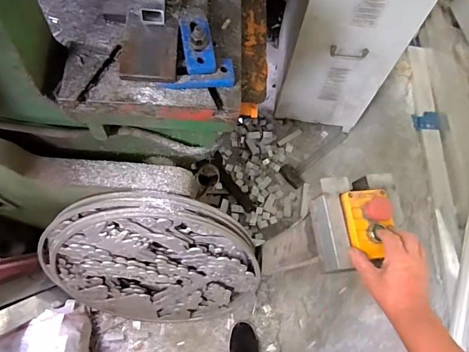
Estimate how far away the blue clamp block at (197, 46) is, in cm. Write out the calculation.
Edge pixels: (194, 17), (202, 74)
Actual size ~ 10.4 cm
Size in the image = sqrt((202 - 194)**2 + (74 - 17)**2) = 58 px
Focal length ~ 390 px
Distance from the camera = focal length * actual size / size in the image = 390 * 10.4 / 58 = 69.9 cm
